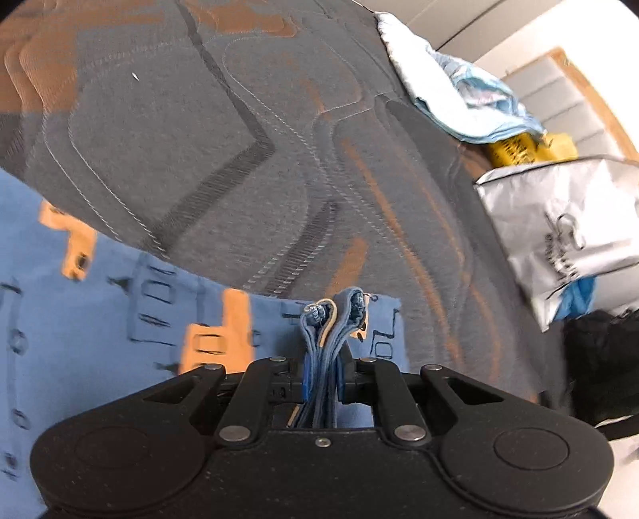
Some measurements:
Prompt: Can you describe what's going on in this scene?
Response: A black gripper is holding a pinched fold of blue fabric printed with orange and dark shapes, over a dark grey and brown patterned bedspread or similar surface. On the right there is a folded blue and white cloth, something yellow, a shiny silver bag and a dark black item.

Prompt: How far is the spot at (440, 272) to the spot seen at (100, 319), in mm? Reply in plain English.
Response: Taking depth into account, the spot at (440, 272) and the spot seen at (100, 319) are 321 mm apart.

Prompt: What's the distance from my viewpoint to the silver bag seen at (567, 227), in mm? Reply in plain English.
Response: Measured from the camera, the silver bag seen at (567, 227) is 377 mm away.

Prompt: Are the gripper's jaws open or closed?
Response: The jaws are closed around a fold of fabric.

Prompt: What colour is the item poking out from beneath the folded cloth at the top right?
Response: It is yellow.

